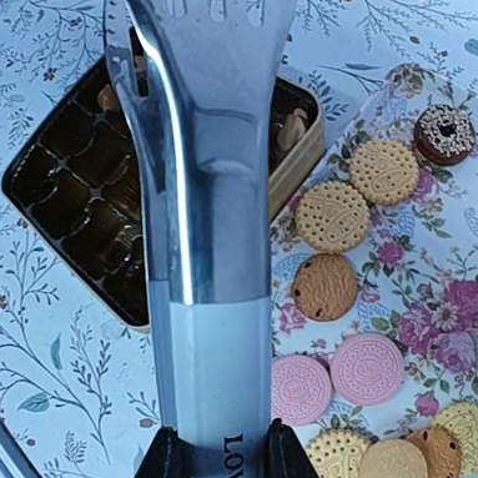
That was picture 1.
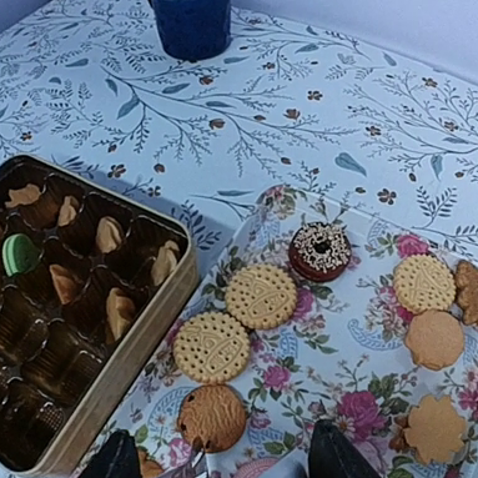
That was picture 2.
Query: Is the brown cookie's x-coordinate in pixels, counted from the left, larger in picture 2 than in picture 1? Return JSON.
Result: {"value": "no"}
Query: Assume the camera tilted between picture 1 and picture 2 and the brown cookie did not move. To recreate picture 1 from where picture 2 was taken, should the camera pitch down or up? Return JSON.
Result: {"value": "down"}
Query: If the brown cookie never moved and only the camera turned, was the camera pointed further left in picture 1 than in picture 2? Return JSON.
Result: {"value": "yes"}
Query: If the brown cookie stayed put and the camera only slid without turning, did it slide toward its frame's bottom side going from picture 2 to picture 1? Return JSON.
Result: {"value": "yes"}
